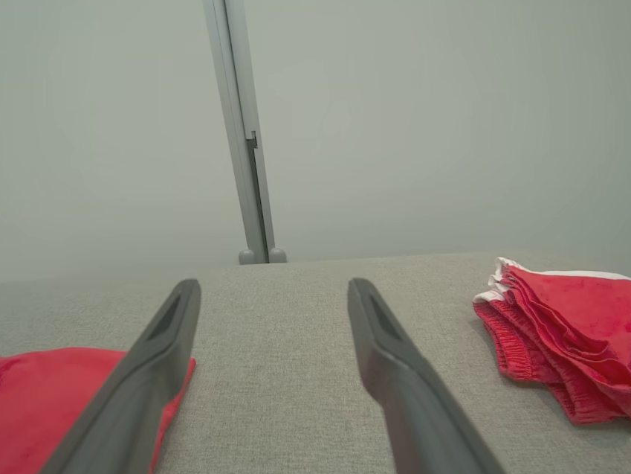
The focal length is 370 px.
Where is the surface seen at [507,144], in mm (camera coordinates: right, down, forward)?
(359, -174, 750)

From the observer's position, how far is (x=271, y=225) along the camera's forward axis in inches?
32.70

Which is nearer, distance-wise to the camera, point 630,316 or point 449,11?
point 630,316

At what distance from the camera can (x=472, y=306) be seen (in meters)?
0.39

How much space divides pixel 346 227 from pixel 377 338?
74.1 centimetres

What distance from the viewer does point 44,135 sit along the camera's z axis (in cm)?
74.7

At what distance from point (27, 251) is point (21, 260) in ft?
0.13

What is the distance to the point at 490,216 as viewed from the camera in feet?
2.65

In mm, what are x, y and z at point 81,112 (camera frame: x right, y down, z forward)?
(-498, -266, 730)

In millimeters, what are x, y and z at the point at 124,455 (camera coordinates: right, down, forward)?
(-32, 36, 55)

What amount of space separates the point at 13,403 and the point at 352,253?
2.247ft

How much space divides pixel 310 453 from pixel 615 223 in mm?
846

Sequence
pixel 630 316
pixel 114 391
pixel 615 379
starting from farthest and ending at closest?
pixel 630 316 > pixel 615 379 > pixel 114 391

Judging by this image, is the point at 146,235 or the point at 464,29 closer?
the point at 464,29

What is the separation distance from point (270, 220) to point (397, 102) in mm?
346

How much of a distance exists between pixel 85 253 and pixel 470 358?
2.950 feet

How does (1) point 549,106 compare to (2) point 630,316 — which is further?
(1) point 549,106

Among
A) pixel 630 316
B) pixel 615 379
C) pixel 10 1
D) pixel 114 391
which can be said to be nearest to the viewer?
pixel 114 391

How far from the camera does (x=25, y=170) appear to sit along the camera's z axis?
776 millimetres

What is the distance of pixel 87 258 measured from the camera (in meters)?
0.87

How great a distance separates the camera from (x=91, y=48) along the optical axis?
0.69 meters

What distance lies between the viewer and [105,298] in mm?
449

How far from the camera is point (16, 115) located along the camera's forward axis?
72.9cm
